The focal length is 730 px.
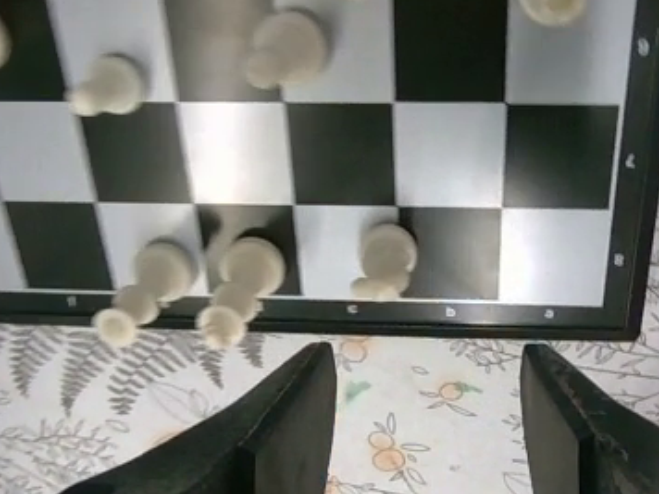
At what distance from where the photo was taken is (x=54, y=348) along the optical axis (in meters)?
0.291

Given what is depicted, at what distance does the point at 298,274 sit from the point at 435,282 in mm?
44

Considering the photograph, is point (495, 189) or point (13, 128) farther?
point (13, 128)

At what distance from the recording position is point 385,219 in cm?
22.3

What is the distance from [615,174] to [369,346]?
0.108 metres

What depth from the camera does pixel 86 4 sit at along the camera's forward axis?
21.3 cm

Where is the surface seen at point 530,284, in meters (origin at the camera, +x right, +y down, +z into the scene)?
(0.063, 0.012, 0.222)

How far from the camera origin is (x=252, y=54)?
18.9 cm

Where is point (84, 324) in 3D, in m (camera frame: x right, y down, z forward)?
(-0.084, 0.027, 0.262)

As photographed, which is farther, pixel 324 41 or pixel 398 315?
pixel 398 315

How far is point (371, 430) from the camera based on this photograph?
0.917 feet

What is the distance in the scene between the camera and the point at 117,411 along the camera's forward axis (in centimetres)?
29.9

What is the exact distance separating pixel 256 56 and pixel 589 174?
98 millimetres

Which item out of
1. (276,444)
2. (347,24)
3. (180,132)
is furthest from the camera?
(180,132)

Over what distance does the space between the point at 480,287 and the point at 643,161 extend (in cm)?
6.3

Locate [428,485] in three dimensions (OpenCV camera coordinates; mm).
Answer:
(40, 96, 286)

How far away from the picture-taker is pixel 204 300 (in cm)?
24.8

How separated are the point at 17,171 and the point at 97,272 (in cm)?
3.9

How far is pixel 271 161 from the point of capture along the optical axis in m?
0.222

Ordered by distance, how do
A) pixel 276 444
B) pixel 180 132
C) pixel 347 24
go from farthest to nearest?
pixel 180 132 > pixel 347 24 > pixel 276 444

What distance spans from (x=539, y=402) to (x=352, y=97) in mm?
114

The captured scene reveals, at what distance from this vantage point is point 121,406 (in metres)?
0.297
